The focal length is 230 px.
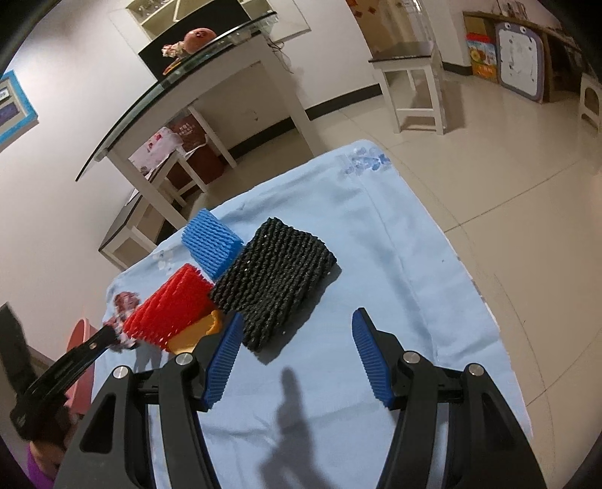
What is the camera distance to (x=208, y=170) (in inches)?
66.33

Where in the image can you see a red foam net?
(170, 313)

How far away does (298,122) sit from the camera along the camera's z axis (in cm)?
64.0

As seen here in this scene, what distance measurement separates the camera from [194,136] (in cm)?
146.5

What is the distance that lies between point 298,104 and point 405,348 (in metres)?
0.699

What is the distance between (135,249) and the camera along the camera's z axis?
1.163 m

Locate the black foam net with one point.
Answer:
(275,282)

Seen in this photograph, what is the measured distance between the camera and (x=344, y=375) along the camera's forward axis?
0.127 meters

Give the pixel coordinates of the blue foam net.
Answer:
(211, 244)

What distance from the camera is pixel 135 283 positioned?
314mm

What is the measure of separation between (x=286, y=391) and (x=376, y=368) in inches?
3.30

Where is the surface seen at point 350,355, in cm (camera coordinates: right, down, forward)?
(3.2, 6.3, 13.3)

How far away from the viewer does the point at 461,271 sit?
0.121m

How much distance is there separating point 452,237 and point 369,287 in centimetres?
67.4

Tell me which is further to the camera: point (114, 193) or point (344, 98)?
point (344, 98)

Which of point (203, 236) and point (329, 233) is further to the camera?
point (203, 236)

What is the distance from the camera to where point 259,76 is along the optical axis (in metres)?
1.339

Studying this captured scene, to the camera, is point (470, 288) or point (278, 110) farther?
point (278, 110)

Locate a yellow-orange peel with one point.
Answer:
(196, 333)

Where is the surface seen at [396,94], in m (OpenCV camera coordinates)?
(0.785, -1.304, 1.431)

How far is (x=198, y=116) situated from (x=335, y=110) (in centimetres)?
108.2
